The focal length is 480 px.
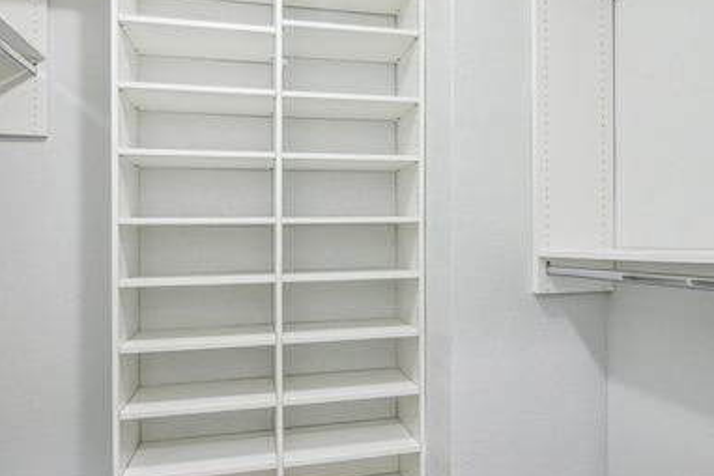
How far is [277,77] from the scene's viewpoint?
1814 millimetres

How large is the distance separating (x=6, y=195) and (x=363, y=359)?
1.64 m

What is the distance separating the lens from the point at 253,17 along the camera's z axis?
2.16m

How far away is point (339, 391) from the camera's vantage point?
6.22ft

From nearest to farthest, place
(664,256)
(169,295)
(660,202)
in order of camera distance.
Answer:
(664,256)
(660,202)
(169,295)

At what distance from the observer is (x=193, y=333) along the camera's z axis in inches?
76.9

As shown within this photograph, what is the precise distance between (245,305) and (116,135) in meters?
0.85

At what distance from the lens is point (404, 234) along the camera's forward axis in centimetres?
212

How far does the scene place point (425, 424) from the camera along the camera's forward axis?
75.4 inches

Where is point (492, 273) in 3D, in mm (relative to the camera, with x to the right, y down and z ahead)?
(494, 134, 1736)

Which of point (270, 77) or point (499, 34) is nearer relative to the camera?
point (499, 34)

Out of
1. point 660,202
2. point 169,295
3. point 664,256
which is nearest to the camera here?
point 664,256

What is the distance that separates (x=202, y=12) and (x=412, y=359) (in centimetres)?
175

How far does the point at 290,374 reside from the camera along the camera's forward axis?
2.09 metres

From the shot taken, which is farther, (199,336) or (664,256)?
(199,336)

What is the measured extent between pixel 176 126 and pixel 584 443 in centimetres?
211

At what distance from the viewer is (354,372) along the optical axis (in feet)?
7.10

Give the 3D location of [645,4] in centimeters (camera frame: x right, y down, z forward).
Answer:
(98, -79, 166)

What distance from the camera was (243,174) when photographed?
211 cm

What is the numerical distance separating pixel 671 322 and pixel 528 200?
0.62 metres

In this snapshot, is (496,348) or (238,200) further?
(238,200)

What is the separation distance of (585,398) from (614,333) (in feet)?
0.90

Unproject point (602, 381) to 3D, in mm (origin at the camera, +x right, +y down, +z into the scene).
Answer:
(957, 565, 1839)
